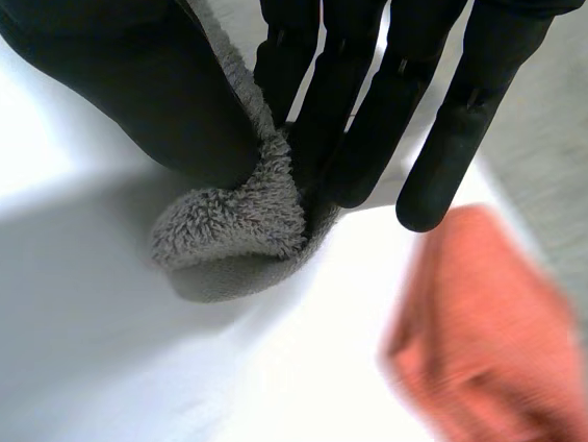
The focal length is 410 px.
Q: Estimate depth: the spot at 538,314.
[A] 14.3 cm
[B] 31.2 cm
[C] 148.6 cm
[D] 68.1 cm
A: [B] 31.2 cm
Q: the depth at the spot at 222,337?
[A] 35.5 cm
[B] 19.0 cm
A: [B] 19.0 cm
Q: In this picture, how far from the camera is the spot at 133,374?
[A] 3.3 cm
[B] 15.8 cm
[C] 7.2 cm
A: [B] 15.8 cm
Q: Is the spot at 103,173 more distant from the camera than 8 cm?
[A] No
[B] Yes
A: [B] Yes
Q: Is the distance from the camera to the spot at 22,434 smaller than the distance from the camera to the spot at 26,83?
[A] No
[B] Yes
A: [B] Yes
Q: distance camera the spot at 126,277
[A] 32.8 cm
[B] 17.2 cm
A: [B] 17.2 cm
